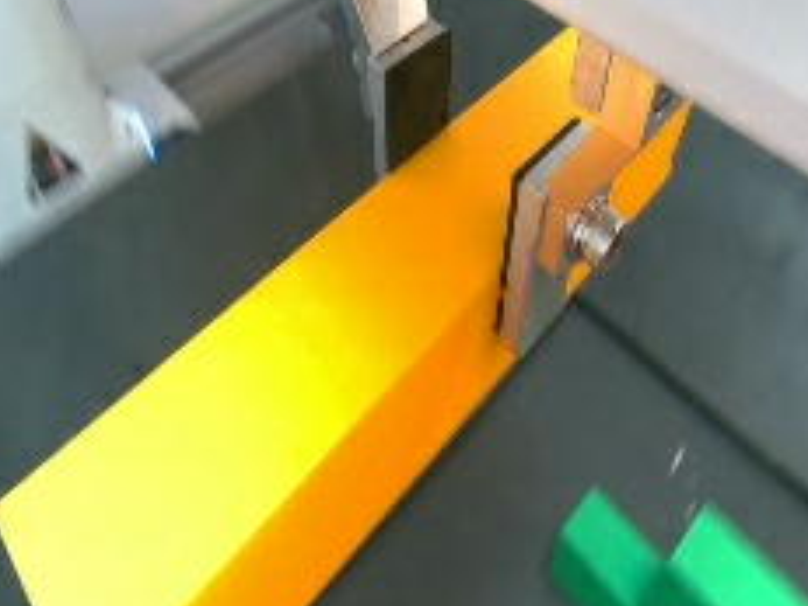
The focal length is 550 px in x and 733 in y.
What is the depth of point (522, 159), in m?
0.164
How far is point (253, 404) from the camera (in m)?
0.118
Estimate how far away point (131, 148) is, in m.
0.406
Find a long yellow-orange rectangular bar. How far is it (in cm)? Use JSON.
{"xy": [166, 548], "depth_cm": 10.3}
